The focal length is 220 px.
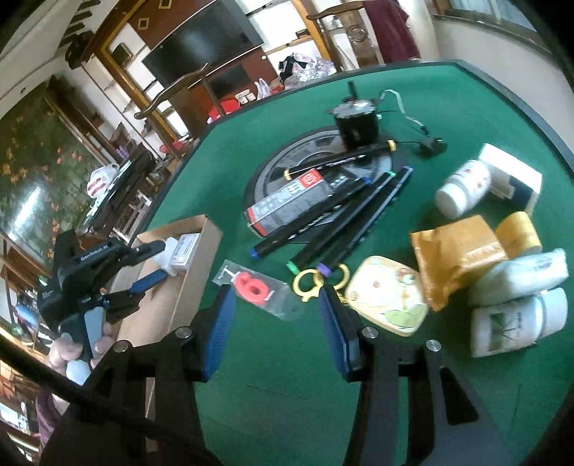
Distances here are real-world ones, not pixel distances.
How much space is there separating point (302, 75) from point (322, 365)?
5.892 ft

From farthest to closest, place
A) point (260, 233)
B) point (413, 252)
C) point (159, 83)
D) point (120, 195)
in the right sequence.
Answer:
point (159, 83), point (120, 195), point (260, 233), point (413, 252)

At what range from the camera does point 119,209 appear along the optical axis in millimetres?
1326

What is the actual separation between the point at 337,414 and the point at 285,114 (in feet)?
1.67

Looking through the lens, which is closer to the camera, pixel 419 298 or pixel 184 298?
pixel 419 298

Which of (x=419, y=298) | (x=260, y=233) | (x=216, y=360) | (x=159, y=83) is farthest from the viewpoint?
(x=159, y=83)

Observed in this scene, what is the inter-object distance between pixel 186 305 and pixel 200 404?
108 millimetres

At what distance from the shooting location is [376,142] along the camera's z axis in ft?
0.77

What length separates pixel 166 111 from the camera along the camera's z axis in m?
2.14

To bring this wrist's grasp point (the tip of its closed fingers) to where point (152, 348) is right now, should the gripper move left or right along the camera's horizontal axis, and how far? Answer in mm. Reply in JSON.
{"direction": "left", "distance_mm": 49}

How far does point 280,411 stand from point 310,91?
0.61 meters

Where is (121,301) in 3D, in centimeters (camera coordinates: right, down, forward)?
(-18.8, 7.9, 21.2)

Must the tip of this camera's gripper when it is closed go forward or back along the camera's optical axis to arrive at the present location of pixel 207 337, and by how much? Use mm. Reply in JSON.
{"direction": "back", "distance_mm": 55}

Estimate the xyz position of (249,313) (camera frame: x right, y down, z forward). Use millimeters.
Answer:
(-25, 73, 200)

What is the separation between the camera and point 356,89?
37.9 centimetres

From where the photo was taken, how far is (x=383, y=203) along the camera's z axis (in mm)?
184

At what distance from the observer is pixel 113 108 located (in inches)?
80.71

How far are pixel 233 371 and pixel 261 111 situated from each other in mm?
580

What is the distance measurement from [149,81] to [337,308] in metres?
2.91

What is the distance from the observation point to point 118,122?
2.26 m

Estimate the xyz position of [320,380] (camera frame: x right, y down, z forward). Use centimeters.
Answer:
(3.3, 10.7, 13.5)

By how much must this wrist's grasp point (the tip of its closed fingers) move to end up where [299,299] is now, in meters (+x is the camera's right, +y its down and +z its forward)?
(0.019, 0.017, 0.055)

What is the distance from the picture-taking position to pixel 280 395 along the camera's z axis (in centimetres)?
14.0

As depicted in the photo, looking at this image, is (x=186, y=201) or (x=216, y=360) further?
(x=186, y=201)

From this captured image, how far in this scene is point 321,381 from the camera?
0.442 feet

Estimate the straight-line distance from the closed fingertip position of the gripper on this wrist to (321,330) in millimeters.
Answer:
59
